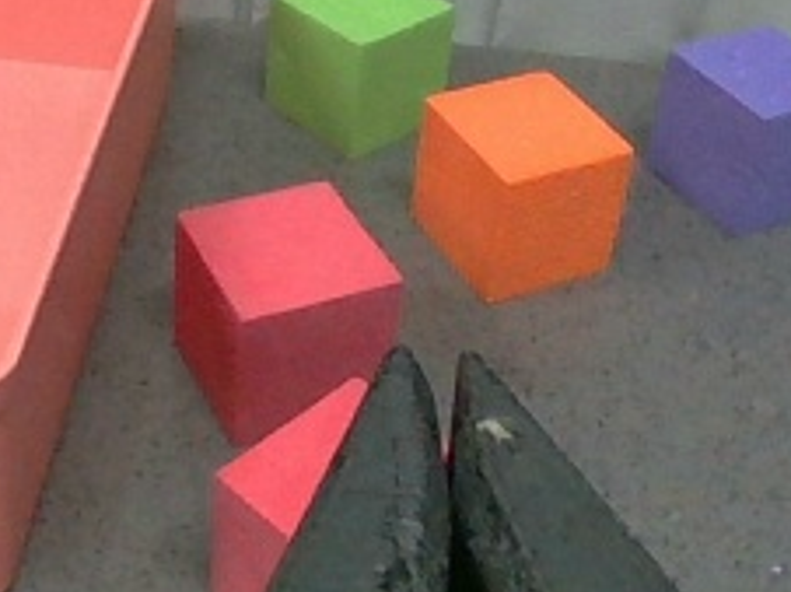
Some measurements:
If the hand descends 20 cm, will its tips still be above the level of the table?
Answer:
yes
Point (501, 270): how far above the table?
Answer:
Its height is 1.8 cm.
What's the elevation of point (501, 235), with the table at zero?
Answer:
Its height is 3.6 cm.
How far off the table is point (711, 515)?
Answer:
It's 0.0 cm up.
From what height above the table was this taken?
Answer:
The camera is at 34.9 cm.
